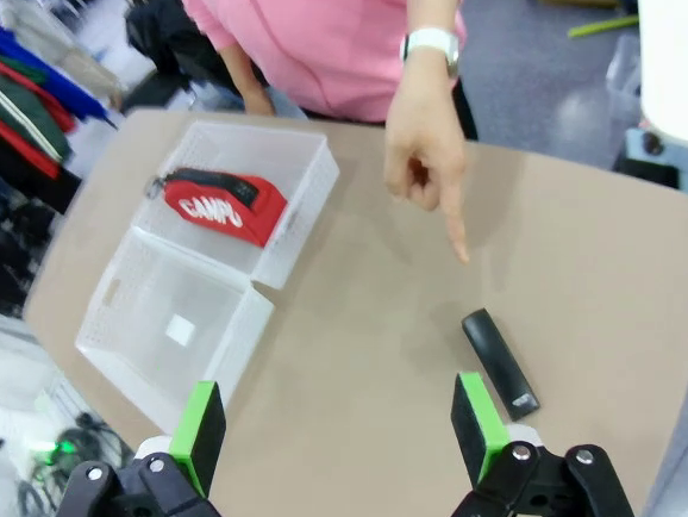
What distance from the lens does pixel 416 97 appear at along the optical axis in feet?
1.108

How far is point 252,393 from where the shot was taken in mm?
526

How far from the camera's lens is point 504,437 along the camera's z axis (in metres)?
0.099

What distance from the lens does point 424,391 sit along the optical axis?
1.466ft

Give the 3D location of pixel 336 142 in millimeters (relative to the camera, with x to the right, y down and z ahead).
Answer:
(-11, -174, 634)

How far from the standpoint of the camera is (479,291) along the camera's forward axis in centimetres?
46.6

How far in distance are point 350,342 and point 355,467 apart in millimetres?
146

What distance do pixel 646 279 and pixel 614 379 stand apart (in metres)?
0.115

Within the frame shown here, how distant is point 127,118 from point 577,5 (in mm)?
2061

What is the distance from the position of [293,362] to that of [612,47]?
1.929 m

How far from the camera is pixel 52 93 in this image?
5.068ft

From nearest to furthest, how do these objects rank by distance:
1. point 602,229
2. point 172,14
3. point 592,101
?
1. point 602,229
2. point 592,101
3. point 172,14

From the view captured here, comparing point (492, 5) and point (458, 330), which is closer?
point (458, 330)

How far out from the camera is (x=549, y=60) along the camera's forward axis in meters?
1.614

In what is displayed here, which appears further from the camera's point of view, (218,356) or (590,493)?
(218,356)

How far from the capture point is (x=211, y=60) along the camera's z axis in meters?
1.905

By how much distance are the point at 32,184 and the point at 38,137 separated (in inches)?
9.67

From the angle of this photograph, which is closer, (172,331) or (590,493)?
(590,493)

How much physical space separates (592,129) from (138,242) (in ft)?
5.174

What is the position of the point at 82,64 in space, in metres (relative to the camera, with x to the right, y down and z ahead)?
(-1.720, -1.293, 2.297)

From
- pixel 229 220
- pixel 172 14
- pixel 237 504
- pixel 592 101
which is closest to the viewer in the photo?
pixel 237 504

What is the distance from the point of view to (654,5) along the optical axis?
51.9 cm

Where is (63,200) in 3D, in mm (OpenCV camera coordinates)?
(-1342, -282, 1761)
